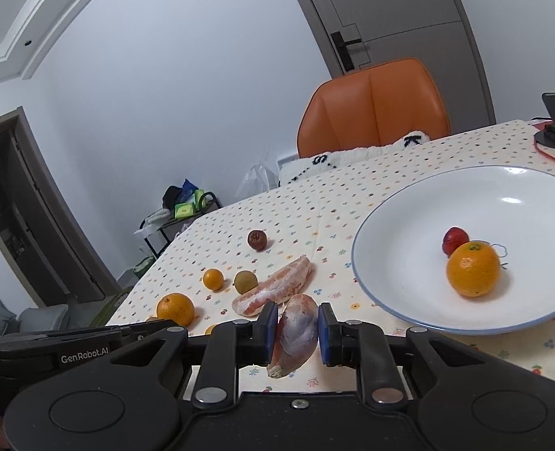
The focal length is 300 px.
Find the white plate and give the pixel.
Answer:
(396, 301)

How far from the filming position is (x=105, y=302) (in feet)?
8.139

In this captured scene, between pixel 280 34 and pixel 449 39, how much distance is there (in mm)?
936

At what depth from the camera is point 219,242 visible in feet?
1.541

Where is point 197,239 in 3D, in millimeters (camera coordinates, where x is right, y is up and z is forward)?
(-143, -25, 527)

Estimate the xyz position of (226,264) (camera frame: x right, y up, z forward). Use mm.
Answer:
(-68, -51, 390)

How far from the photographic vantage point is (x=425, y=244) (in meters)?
0.240

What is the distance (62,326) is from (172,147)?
1329 millimetres

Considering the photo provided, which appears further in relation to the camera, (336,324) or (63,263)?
(63,263)

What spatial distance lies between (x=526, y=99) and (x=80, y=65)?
2.862m

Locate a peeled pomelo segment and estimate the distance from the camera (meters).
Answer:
(296,333), 0.123 meters

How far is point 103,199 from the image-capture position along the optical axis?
2304mm

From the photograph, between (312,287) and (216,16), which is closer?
(312,287)

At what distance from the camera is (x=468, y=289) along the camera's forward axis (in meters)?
0.161

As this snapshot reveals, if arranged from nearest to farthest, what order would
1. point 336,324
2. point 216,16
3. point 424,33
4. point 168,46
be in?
point 336,324, point 424,33, point 216,16, point 168,46

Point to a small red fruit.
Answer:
(455, 239)

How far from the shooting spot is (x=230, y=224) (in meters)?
0.520

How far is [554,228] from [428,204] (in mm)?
126

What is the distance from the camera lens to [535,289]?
0.142 m

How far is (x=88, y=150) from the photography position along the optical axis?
2.095 m
